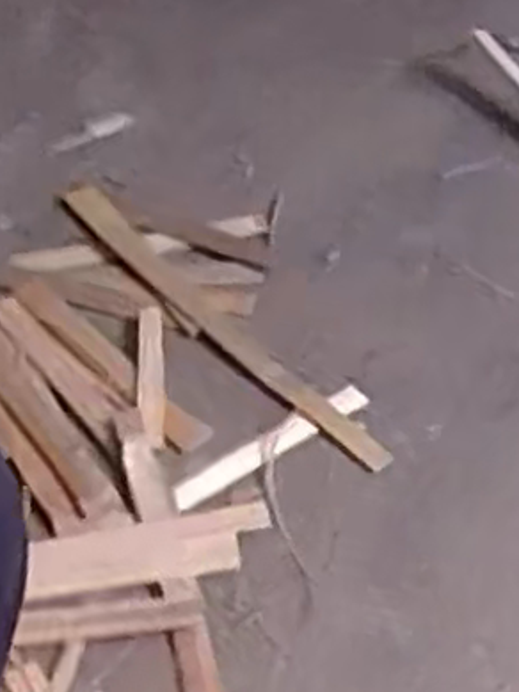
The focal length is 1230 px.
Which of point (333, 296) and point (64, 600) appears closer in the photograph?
point (64, 600)

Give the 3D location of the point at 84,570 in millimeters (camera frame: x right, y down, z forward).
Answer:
(-111, 141, 808)

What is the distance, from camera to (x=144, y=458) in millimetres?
879

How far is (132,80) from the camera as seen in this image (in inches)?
50.10

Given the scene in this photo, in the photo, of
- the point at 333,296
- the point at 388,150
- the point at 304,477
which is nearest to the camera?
the point at 304,477

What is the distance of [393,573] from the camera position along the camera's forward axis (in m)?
0.805

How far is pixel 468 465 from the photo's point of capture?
87.8cm

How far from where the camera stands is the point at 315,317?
1.008m

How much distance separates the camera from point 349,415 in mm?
922

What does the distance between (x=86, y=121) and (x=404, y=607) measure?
0.639m

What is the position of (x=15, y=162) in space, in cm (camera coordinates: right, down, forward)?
(-23.5, -17.7, 117.8)

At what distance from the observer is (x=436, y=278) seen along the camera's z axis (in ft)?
3.458

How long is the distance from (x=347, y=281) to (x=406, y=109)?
0.999 feet

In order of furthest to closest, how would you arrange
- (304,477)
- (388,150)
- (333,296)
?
(388,150) → (333,296) → (304,477)

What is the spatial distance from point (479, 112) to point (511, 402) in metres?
0.429

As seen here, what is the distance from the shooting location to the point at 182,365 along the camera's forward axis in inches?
37.59

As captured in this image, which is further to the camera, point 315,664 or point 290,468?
point 290,468

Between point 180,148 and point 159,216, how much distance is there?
109mm

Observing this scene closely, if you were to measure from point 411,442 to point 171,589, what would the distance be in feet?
0.692

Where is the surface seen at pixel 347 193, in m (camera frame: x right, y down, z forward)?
(0.083, -0.143, 1.143)

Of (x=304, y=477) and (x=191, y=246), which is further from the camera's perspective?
(x=191, y=246)

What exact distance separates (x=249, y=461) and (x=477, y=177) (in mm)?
412

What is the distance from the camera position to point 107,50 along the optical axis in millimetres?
1342
